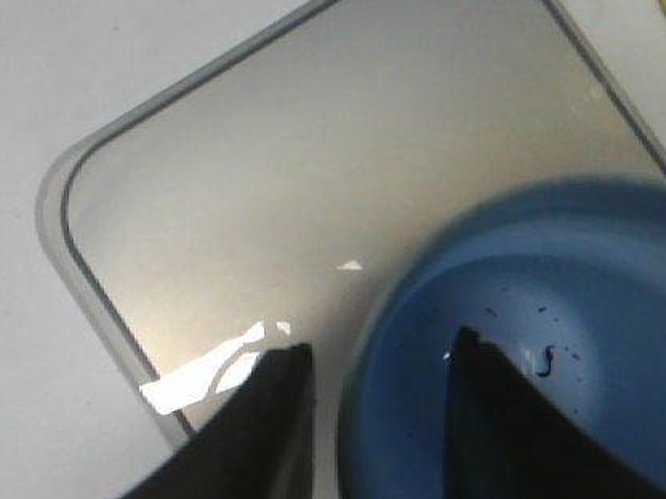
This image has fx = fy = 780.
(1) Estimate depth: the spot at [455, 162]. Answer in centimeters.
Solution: 19.6
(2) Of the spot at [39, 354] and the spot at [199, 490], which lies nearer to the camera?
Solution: spot at [199, 490]
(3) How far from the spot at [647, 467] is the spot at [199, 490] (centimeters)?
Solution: 11.6
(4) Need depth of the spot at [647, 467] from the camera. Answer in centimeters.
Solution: 16.2
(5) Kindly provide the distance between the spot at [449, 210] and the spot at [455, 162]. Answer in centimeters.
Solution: 1.2
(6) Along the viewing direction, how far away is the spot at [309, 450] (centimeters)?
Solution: 11.2
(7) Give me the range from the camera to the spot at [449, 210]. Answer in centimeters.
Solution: 19.5
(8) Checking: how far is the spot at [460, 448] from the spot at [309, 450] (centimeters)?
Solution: 2.1
